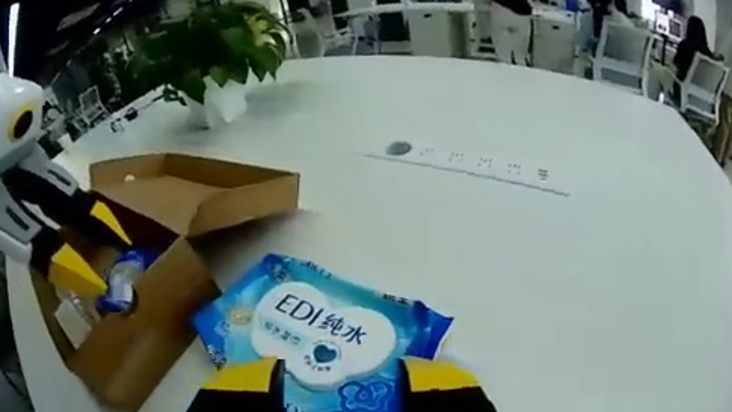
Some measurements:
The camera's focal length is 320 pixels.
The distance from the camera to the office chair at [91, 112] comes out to 357 centimeters.
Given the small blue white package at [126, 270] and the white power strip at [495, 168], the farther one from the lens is the white power strip.
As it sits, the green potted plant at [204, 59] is 25 centimeters tall.
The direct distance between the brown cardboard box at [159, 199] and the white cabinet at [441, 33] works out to 298 centimeters.
